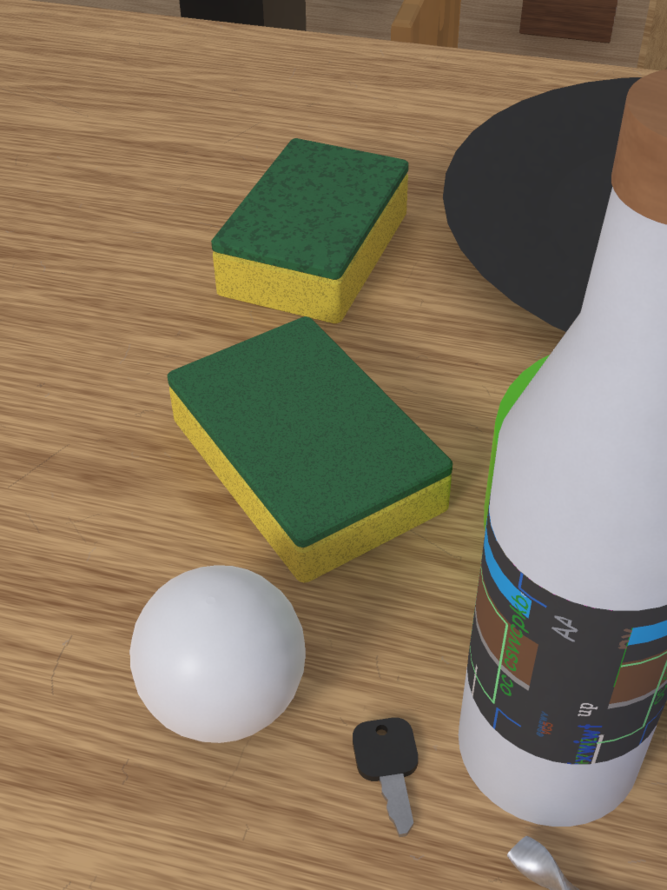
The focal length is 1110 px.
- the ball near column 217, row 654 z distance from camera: 33.4 centimeters
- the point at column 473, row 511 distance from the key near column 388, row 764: 11.7 centimeters
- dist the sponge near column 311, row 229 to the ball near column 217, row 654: 24.8 centimeters
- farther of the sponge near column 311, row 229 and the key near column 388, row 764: the sponge
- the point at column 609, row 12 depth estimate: 267.6 centimeters
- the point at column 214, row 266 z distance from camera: 52.4 centimeters
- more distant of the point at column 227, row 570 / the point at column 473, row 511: the point at column 473, row 511
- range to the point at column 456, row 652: 39.5 centimeters
